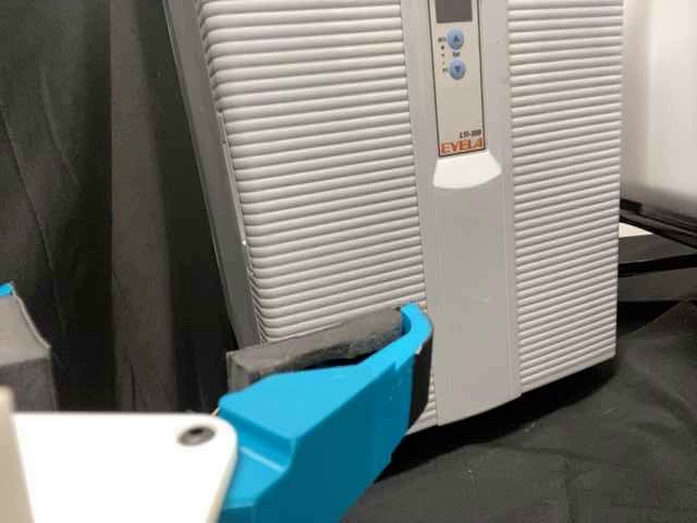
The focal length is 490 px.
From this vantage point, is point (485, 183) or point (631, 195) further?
point (631, 195)

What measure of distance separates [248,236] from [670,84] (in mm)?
347

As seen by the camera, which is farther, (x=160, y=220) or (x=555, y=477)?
(x=160, y=220)

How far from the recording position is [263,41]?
0.29 m

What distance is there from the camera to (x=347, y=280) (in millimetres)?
340

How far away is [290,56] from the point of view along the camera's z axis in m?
0.30

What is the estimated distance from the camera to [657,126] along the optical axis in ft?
1.33

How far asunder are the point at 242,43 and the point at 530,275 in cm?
27.0

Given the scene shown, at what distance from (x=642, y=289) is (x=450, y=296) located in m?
0.35

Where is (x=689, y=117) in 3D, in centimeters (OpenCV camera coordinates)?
(25.9, -10.6, 36.9)

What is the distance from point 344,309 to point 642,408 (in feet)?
0.91

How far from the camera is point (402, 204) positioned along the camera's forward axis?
1.119ft

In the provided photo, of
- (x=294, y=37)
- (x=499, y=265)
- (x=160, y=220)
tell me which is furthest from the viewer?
(x=160, y=220)

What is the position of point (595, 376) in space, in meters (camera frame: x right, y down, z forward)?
(0.229, 0.109, 0.451)

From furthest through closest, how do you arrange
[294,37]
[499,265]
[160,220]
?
[160,220], [499,265], [294,37]

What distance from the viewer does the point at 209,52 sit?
29.4cm

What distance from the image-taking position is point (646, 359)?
17.90 inches

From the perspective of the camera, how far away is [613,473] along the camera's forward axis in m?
0.37

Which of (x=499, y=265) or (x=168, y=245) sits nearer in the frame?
(x=499, y=265)

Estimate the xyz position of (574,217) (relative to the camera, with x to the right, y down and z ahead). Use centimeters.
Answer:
(18.4, -3.2, 39.5)

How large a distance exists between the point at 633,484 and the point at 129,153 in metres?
0.55

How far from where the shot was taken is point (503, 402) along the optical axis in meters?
0.41

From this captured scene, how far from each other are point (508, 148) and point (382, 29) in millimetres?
124
